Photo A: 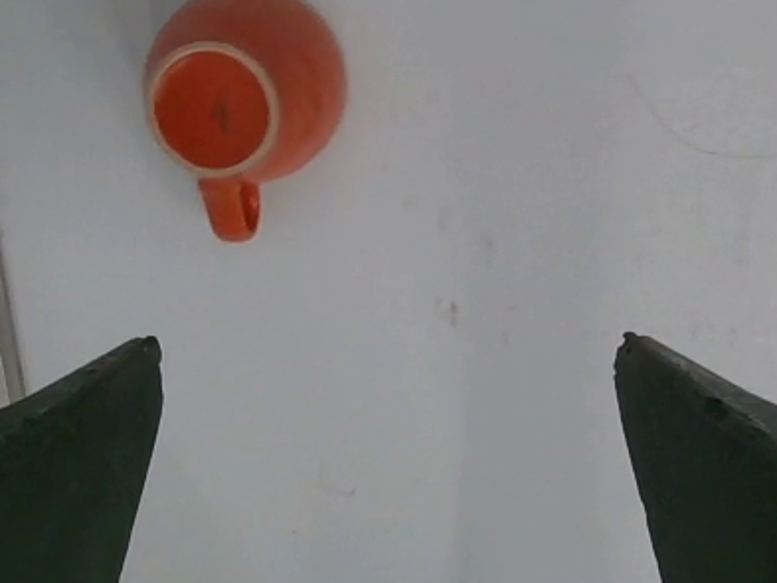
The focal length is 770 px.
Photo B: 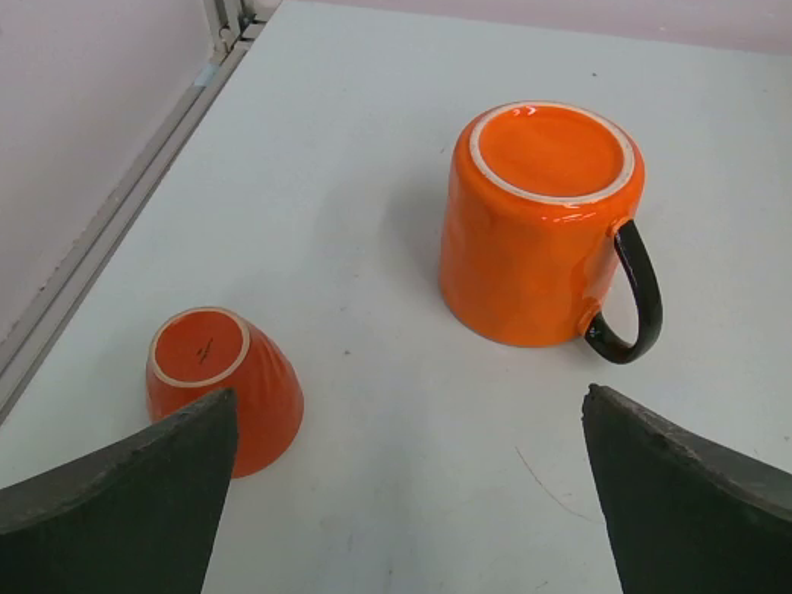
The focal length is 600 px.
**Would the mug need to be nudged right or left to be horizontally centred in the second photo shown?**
left

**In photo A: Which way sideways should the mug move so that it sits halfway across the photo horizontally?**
right

